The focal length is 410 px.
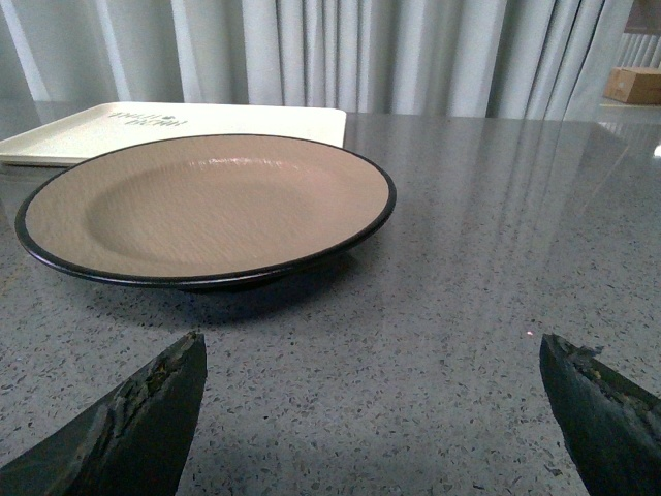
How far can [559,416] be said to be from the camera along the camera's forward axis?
0.303ft

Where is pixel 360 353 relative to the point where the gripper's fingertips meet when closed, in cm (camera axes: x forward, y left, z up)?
(10.2, -0.7, -2.7)

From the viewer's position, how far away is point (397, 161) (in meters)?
0.47

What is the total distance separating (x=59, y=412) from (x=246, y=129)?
456 millimetres

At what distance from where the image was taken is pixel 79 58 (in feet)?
2.33

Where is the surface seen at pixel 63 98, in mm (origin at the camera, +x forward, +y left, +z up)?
(723, 475, 274)

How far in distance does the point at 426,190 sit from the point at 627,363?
23.1 centimetres

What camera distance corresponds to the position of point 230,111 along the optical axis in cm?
65.1

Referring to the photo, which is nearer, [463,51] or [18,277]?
[18,277]

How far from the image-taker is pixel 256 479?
14.7 cm

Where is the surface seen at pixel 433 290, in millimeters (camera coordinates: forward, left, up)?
(250, -62, -23)

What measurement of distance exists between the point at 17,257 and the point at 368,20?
1.810 ft

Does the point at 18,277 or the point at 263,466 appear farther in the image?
the point at 18,277

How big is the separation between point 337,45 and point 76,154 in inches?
15.99

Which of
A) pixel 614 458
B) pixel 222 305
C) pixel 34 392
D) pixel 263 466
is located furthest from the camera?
pixel 222 305

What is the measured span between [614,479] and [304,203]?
246mm

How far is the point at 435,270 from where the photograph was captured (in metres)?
0.27

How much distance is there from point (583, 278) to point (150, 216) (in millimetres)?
288

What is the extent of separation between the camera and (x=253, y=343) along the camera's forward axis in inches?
8.15

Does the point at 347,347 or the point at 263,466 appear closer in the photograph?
the point at 263,466

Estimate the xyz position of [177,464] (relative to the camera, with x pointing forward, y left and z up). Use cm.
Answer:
(8.6, 3.2, -4.5)

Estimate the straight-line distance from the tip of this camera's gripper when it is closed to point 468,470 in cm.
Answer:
8.9

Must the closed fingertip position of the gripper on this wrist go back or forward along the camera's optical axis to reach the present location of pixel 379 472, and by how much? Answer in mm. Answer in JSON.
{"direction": "forward", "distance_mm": 50}

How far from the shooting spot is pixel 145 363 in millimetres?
194

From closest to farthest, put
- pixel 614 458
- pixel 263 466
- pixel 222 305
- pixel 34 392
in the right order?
pixel 614 458 < pixel 263 466 < pixel 34 392 < pixel 222 305

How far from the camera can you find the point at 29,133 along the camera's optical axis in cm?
49.8

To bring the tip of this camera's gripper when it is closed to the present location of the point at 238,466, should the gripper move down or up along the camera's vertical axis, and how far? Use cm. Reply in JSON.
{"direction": "down", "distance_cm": 5.7}
